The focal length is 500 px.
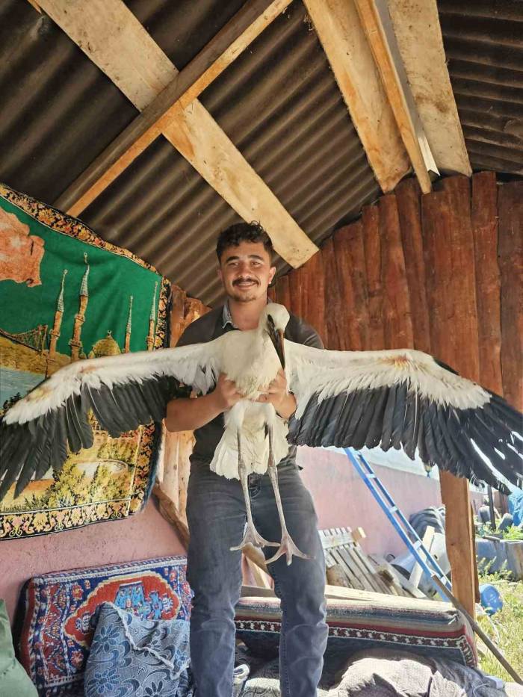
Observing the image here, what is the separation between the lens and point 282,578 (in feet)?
7.69

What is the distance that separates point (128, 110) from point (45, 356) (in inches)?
55.9

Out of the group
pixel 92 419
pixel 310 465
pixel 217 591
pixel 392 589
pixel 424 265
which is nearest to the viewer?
pixel 217 591

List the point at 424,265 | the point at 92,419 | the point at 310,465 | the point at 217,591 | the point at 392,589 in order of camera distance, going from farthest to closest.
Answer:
the point at 310,465 → the point at 392,589 → the point at 424,265 → the point at 92,419 → the point at 217,591

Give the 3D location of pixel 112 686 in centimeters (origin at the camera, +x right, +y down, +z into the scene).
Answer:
(-77, 175, 262)

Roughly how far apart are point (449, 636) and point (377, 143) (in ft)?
10.7

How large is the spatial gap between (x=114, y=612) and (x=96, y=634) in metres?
0.14

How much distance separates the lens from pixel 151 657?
2.78 meters

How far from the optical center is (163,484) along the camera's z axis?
3.71 m

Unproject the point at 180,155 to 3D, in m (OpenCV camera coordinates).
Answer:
(-0.47, -1.12, 2.93)

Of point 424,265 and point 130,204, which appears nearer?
point 130,204

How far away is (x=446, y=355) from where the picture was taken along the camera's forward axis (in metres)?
3.47

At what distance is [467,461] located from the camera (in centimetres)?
254

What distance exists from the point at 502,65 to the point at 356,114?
2.78ft

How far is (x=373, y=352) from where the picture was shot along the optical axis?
8.23ft

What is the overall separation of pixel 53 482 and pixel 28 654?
0.87 m

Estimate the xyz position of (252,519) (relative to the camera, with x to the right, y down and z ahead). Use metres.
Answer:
(-0.04, 0.85, 2.50)

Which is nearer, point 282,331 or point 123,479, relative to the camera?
point 282,331

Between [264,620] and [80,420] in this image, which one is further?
[264,620]

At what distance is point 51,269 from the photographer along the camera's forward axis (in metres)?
2.91

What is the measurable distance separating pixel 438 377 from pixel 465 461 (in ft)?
1.47

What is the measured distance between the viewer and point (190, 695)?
2740 mm

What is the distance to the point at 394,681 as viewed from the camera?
110 inches
